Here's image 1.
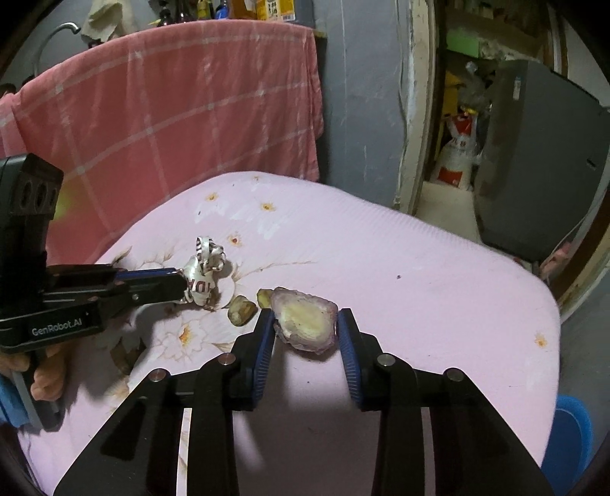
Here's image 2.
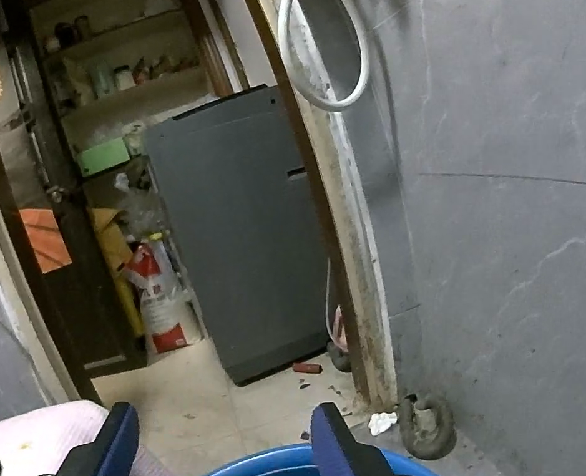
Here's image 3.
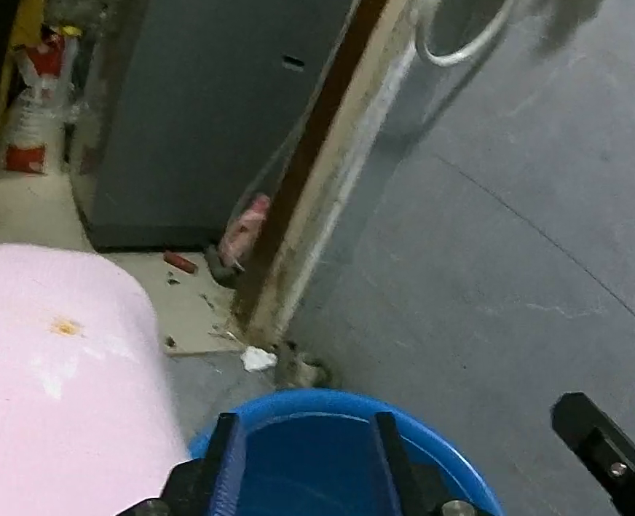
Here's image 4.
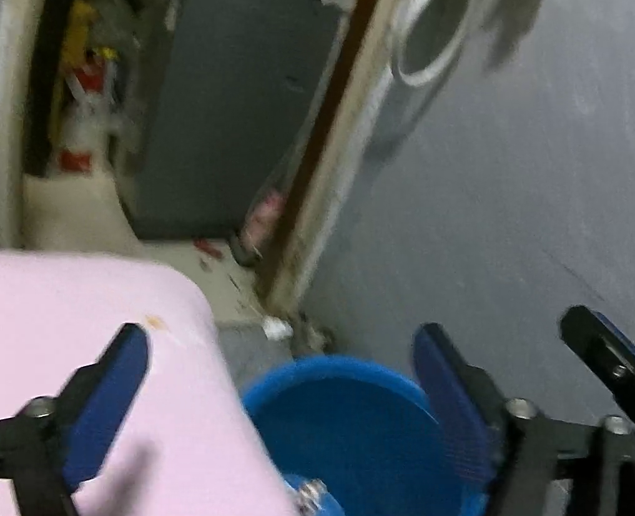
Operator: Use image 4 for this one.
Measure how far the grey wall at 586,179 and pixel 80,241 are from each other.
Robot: About 130.2 cm
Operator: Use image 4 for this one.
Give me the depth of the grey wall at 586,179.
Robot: About 53.0 cm
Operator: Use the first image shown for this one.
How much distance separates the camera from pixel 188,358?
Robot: About 12.2 cm
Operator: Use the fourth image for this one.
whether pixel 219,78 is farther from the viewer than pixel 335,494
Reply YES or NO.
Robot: YES
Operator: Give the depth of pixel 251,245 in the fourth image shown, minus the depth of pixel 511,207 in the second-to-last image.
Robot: 57.2 cm
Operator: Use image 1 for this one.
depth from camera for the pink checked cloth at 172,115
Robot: About 23.4 cm
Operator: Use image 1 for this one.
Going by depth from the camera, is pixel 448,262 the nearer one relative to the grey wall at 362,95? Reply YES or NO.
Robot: YES
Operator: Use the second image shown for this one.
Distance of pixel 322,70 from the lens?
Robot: About 73.3 cm
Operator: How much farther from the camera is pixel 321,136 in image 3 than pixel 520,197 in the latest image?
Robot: 20.9 cm
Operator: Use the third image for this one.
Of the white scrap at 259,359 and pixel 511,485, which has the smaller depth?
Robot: Pixel 511,485
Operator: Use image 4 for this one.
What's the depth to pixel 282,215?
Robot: About 103.5 cm
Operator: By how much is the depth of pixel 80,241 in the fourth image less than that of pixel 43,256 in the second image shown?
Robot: 29.5 cm
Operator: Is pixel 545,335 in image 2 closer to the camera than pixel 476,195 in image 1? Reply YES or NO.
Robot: YES
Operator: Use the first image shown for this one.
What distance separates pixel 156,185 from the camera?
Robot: About 27.1 cm
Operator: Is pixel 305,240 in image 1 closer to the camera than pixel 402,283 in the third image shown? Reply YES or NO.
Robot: YES
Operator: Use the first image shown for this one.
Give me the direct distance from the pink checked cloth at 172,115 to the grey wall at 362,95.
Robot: About 44.3 cm
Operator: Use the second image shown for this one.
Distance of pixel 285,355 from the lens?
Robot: About 120.8 cm
